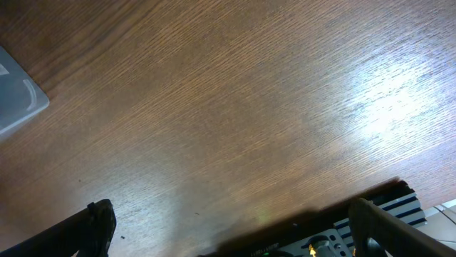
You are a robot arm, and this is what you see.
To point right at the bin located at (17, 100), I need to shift 19.9 cm left and 0.4 cm up.
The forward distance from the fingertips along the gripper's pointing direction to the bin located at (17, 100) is 13.5 cm.
